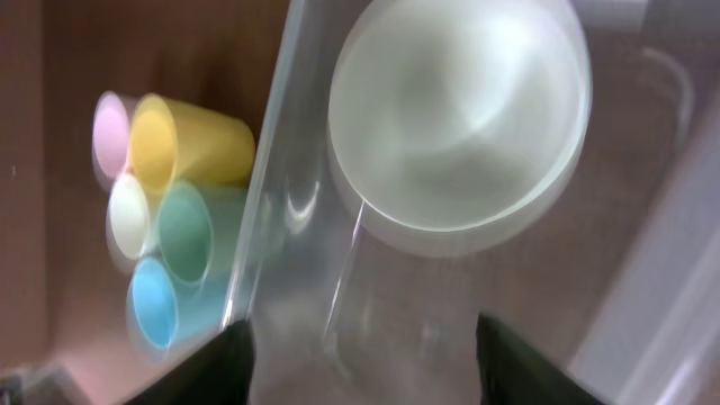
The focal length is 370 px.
from the fingertips, is the white bowl at pixel (458, 113) under 9 inches away
Reply YES or NO. YES
